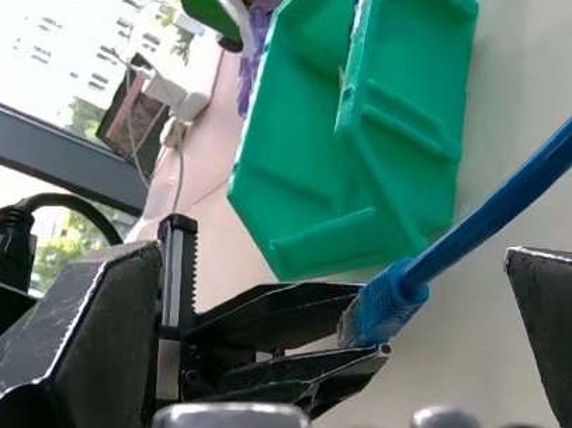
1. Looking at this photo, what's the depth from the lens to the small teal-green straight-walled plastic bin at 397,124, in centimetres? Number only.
24.0
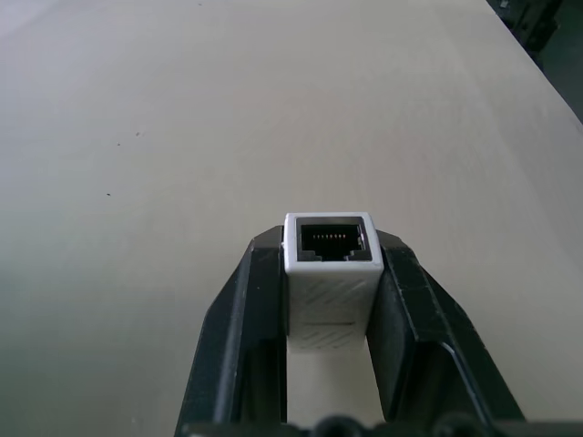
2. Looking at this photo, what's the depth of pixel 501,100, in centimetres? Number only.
19.0
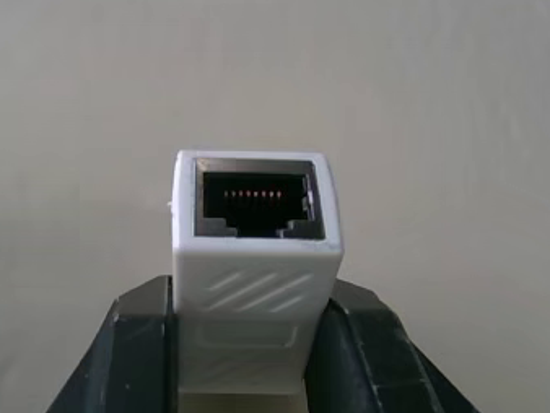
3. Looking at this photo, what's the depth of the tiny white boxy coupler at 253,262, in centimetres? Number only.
7.8
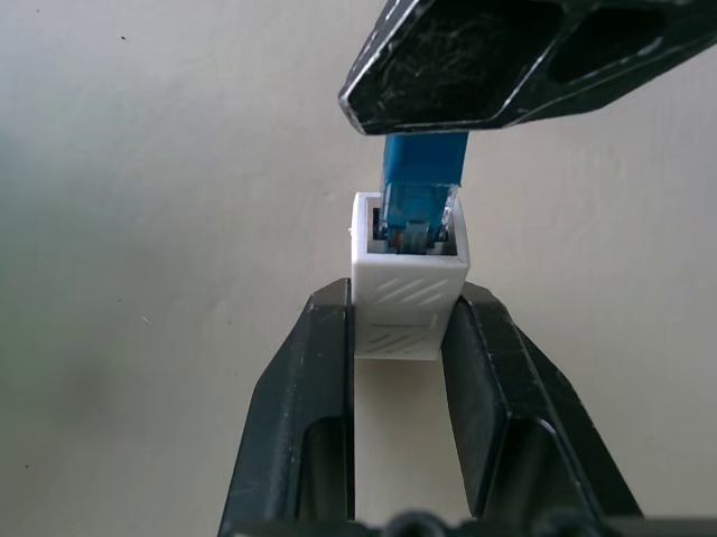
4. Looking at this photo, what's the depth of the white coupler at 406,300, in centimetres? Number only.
8.4
